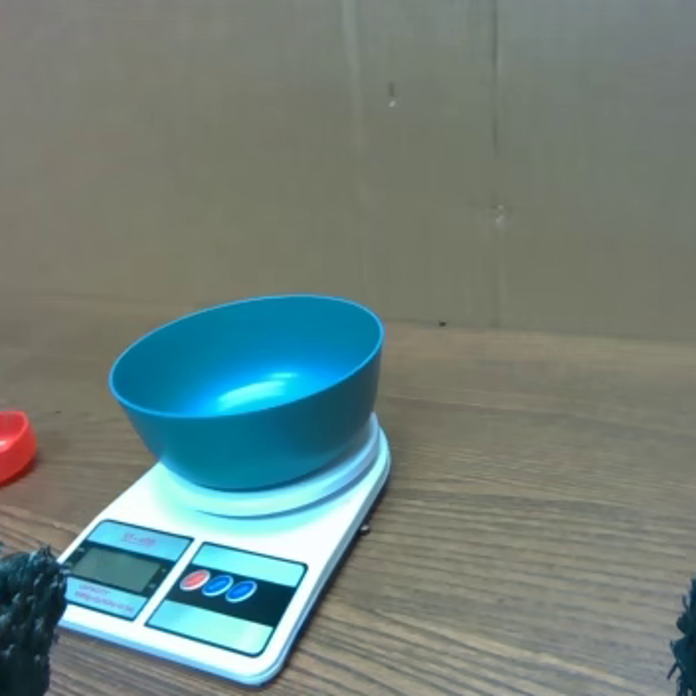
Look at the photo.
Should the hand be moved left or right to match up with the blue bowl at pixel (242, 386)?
From what I can see, left.
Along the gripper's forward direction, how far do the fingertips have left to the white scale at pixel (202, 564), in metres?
The white scale at pixel (202, 564) is 0.195m ahead.
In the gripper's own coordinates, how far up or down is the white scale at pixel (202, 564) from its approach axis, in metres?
Move 0.177m down.
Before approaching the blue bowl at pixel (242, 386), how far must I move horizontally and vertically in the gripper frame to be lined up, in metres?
Move the gripper 0.103m left and 0.147m down.
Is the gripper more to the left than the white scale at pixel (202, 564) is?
nope
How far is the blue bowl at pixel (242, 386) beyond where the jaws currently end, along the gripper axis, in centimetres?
34.4cm or so.
